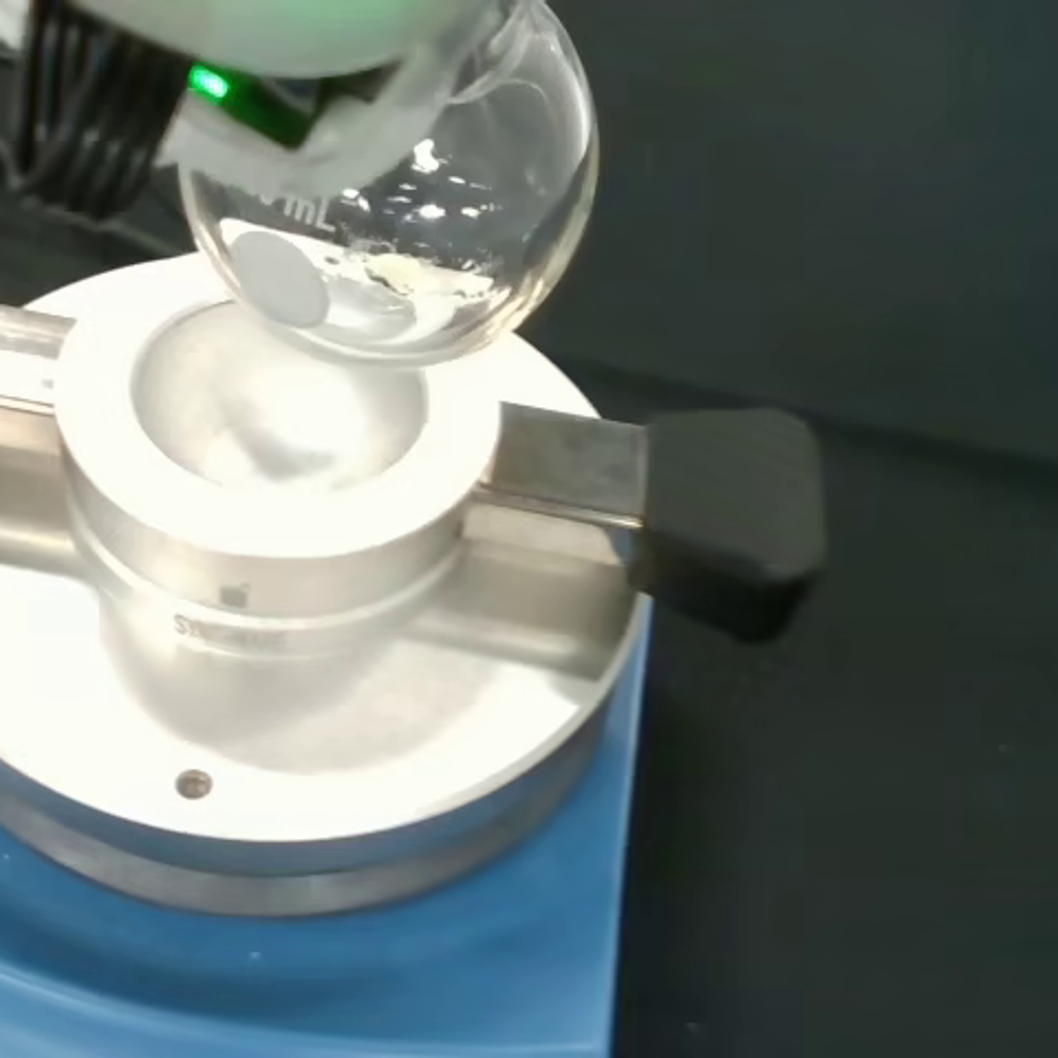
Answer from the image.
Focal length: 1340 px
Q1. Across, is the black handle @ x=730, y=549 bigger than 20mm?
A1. Yes

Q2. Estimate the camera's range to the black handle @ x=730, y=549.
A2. The black handle @ x=730, y=549 sits about 0.226m away.

